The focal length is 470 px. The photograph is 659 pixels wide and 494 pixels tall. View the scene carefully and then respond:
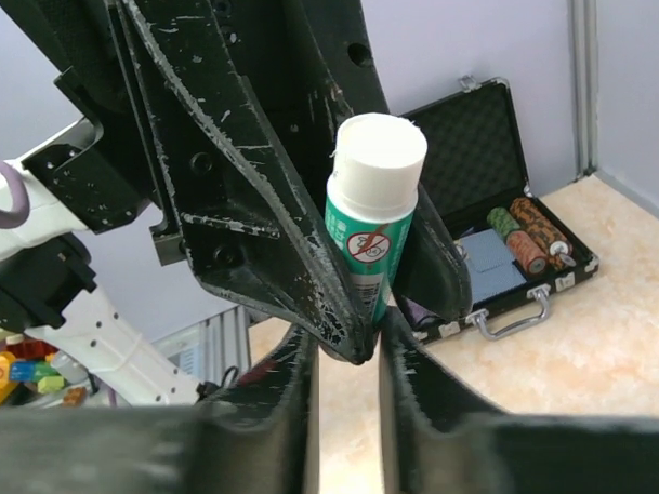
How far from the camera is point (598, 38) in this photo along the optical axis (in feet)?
2.357

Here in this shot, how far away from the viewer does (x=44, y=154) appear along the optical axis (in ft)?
0.883

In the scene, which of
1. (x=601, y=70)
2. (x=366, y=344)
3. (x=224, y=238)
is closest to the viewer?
(x=366, y=344)

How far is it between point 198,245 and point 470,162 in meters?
0.716

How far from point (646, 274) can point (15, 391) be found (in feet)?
3.683

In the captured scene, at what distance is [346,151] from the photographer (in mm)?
89

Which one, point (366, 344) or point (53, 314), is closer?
point (366, 344)

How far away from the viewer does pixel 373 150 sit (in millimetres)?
88

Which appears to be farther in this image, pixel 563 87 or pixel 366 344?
pixel 563 87

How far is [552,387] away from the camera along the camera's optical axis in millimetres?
571

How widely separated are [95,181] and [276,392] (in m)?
0.213

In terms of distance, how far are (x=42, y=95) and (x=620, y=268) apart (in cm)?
85.9

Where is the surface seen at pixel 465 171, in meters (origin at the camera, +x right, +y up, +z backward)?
(0.238, 0.132, -0.799)

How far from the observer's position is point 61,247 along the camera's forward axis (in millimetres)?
459

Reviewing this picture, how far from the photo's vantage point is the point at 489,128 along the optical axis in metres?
0.761

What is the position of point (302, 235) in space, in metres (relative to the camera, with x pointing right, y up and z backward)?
(-0.006, 0.003, -0.102)

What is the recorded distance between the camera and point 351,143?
90mm

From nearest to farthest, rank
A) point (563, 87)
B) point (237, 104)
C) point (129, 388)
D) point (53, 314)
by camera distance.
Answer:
point (237, 104) → point (53, 314) → point (129, 388) → point (563, 87)

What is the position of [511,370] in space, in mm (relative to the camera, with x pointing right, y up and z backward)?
(246, -167, -611)

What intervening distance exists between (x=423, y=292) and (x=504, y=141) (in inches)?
29.17

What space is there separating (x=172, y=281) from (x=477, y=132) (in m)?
0.593

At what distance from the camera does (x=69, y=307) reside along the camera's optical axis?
468 mm

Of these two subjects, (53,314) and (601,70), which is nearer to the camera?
(53,314)
